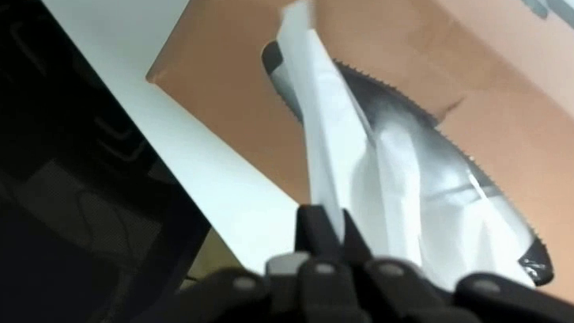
(1) What depth does the camera see the box located at (x=385, y=4) at?
Solution: Approximately 21.9 cm.
(2) distance from camera to point (x=105, y=142)?
Solution: That's 60.0 cm.
(3) Is a tissue in the frame?
Solution: yep
(4) Give me the range from the camera to point (x=239, y=288).
Solution: I'd say 11.7 cm.
